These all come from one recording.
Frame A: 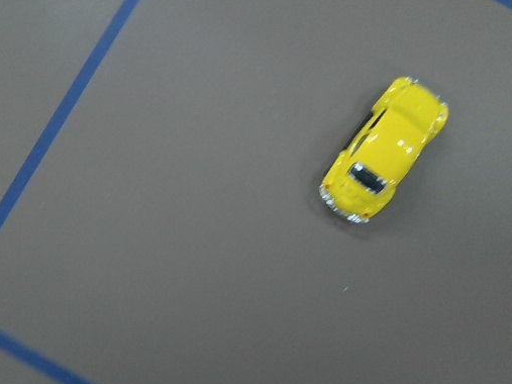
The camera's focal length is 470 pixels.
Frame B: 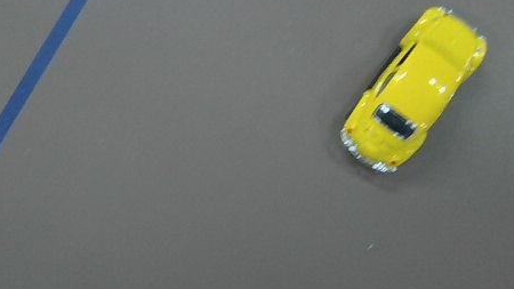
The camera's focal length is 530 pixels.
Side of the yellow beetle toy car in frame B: right.
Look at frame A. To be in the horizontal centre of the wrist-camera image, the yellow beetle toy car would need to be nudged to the left.
